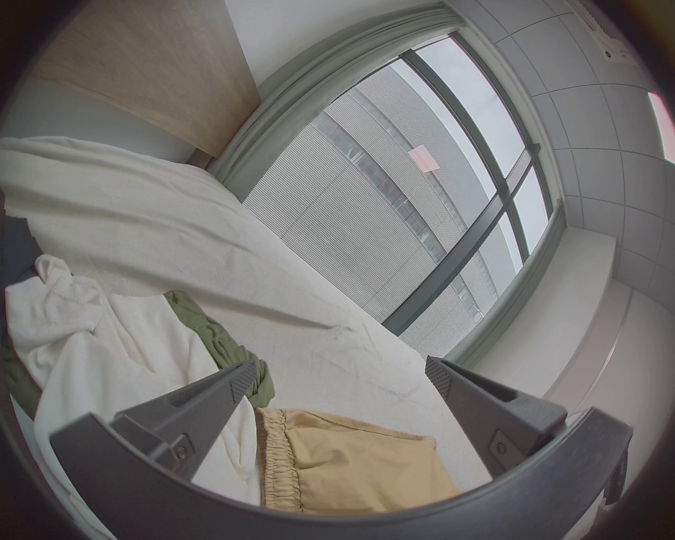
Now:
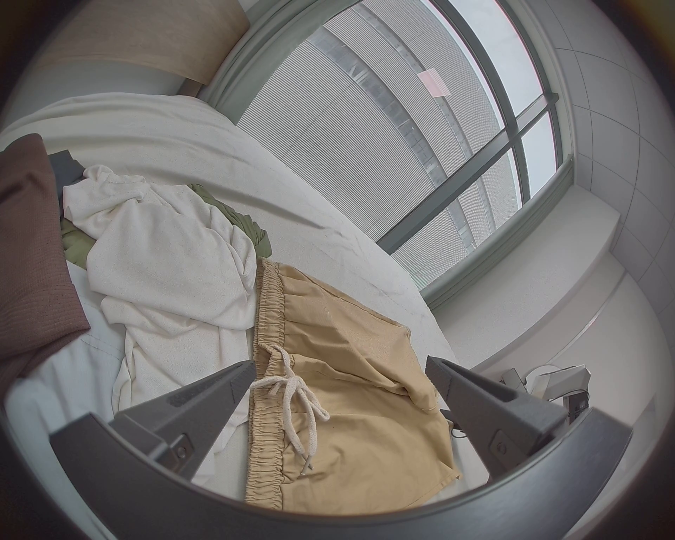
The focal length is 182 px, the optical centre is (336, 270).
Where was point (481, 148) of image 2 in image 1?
[476, 219]
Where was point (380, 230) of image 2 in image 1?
[385, 309]
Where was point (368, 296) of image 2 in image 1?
[387, 410]
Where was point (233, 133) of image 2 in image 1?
[237, 213]
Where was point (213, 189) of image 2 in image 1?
[202, 296]
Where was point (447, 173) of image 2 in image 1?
[446, 249]
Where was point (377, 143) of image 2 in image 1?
[379, 225]
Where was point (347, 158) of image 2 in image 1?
[350, 241]
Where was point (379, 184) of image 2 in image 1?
[382, 265]
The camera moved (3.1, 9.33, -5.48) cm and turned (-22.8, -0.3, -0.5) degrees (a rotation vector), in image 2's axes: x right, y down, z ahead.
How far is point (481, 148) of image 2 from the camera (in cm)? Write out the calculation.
Match in image 1: (476, 219)
Lens distortion: too large to triangulate
Depth ~ 108.0 cm
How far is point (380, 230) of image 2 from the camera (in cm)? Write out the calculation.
Match in image 1: (385, 309)
Lens distortion: small
Corrected for the turn = (385, 309) rotated by (22.8, 0.3, 0.5) degrees = (386, 236)
Shift in x = 386 - 380 = 6 px, too small to triangulate
Depth ~ 144.3 cm
